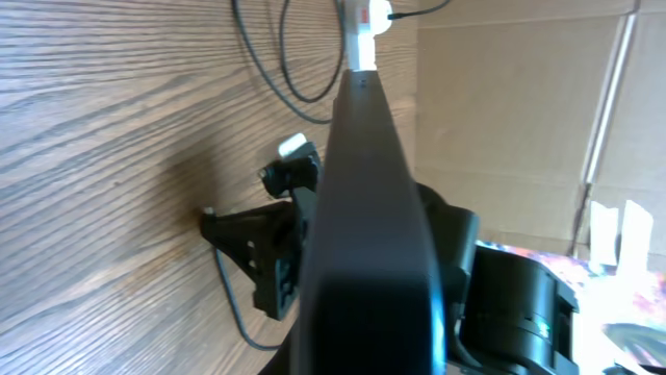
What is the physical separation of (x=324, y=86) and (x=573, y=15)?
63.4 centimetres

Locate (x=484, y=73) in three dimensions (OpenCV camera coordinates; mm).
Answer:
(379, -289, 848)

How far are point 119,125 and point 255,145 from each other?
14.7cm

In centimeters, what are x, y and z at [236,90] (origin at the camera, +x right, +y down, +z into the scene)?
(-9.5, -9.6, 33.1)

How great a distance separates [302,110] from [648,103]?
0.785 m

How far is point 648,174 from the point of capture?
30.59 inches

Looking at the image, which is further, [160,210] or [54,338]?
[160,210]

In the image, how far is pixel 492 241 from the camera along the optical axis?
1.008 metres

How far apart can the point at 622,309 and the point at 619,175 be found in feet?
1.324

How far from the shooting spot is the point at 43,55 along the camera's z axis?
19.2cm

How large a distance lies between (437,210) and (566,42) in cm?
80.1

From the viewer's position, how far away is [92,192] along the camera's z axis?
0.735 ft

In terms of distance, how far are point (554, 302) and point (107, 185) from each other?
1.069ft

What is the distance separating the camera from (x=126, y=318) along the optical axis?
25.7 centimetres

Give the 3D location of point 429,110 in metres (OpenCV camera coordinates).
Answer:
(0.266, -0.216, 0.943)

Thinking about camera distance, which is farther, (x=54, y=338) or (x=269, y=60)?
(x=269, y=60)

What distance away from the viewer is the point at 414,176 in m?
1.035

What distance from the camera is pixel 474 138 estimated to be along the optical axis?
0.919 m

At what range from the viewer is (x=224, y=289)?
0.349 meters

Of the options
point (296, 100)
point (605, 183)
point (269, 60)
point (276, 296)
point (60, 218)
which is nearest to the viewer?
point (60, 218)

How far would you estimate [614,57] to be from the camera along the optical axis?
2.374 feet

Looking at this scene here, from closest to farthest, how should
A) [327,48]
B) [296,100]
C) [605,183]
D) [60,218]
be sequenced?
1. [60,218]
2. [296,100]
3. [327,48]
4. [605,183]
